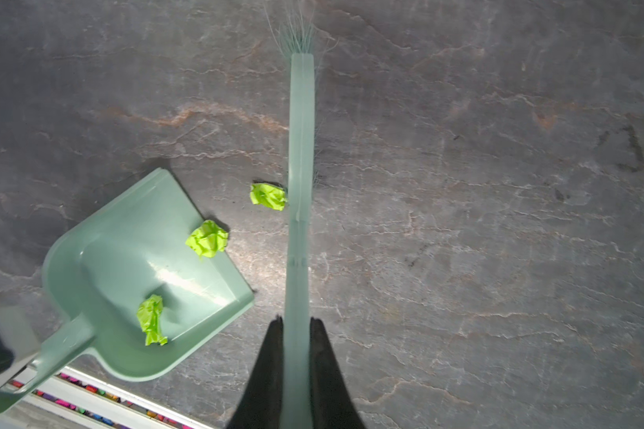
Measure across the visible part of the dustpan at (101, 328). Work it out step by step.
Real size ≈ 12.8 cm
Endpoints: (48, 253), (138, 381)
Size in pixels = √((138 − 48)² + (381 − 253)²) = 156 px
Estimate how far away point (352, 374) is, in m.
0.27
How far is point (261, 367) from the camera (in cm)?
7.0
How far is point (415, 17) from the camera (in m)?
0.22
